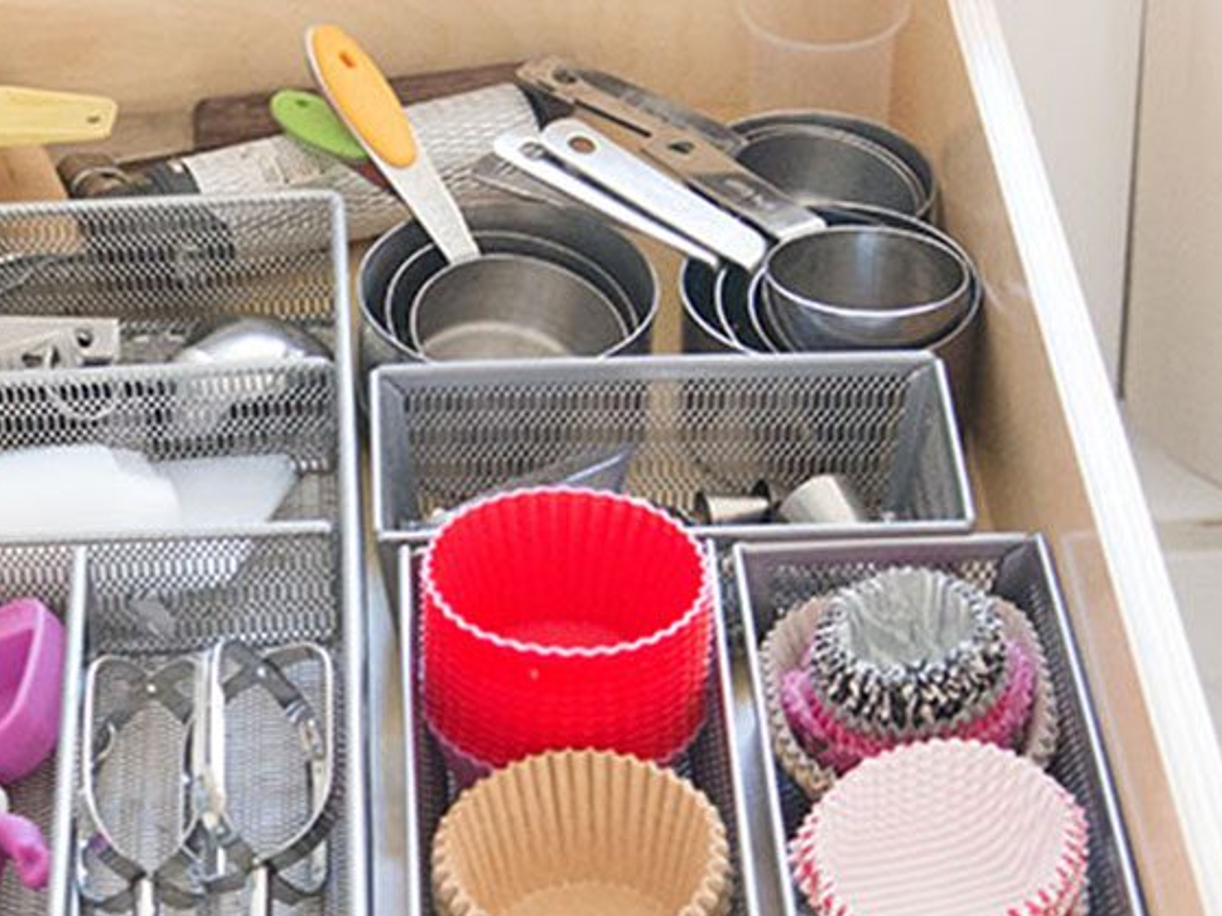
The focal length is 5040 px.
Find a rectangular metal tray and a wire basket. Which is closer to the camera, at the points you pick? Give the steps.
Rectangular metal tray: pixel (1074, 768), depth ≈ 133.3 cm
Wire basket: pixel (676, 433), depth ≈ 147.2 cm
Depths: 133.3 < 147.2
Closer to the camera: rectangular metal tray
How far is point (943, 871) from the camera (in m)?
1.311
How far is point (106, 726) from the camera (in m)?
1.412
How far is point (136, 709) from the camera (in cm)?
141.5
